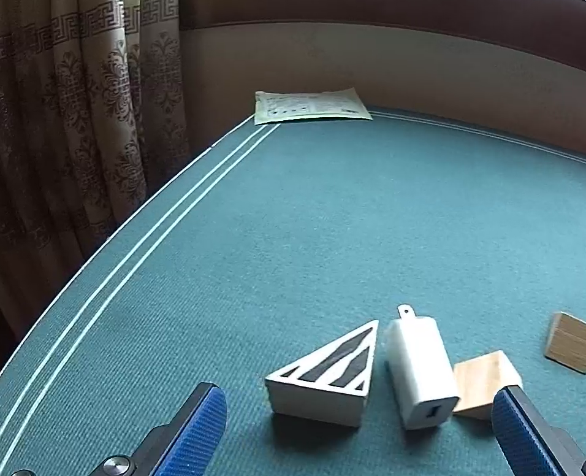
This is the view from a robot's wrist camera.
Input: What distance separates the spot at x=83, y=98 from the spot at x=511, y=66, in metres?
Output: 0.683 metres
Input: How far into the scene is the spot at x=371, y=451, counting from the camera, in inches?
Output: 5.5 inches
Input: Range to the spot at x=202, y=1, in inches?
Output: 21.6 inches
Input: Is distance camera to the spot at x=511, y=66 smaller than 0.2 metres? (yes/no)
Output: no
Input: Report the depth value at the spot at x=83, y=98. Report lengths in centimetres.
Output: 55.3 centimetres
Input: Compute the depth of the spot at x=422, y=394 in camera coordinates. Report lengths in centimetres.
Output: 13.1 centimetres
